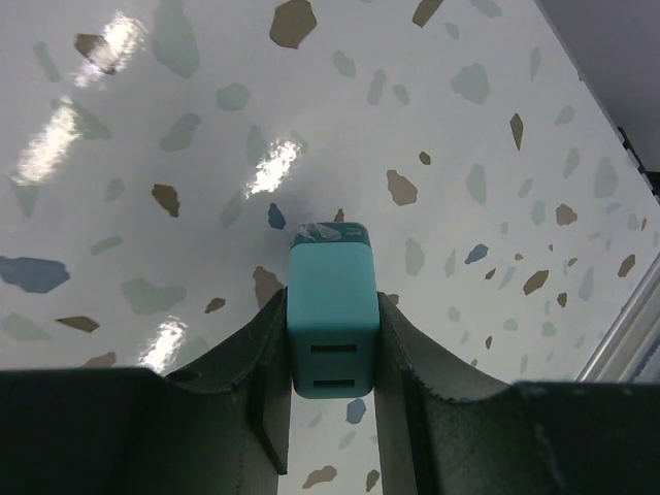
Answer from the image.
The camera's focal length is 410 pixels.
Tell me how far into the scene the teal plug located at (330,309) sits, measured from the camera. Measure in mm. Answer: 121 mm.
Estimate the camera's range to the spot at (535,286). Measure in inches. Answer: 9.7 in.
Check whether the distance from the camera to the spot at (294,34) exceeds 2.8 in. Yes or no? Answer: Yes.
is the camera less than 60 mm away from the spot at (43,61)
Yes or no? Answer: No.
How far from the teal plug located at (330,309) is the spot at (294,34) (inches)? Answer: 3.9 in.
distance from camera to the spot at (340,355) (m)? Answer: 0.125 m.
